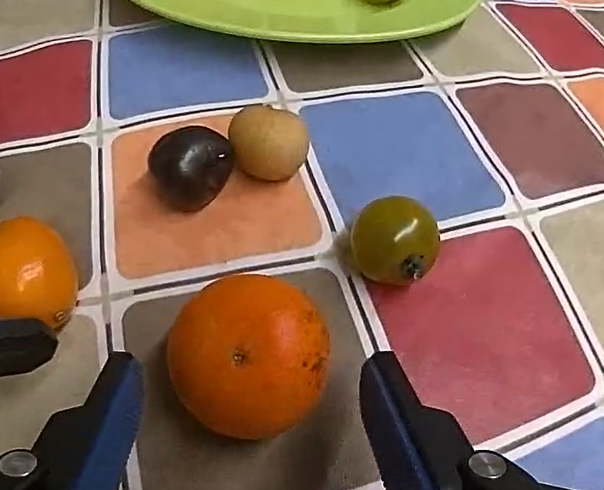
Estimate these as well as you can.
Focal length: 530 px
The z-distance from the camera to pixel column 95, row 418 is 89 mm.
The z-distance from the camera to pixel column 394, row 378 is 107 mm.
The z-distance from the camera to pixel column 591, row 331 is 164 mm.
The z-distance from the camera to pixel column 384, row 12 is 242 mm.
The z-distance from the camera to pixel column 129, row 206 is 176 mm.
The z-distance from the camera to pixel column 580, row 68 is 261 mm.
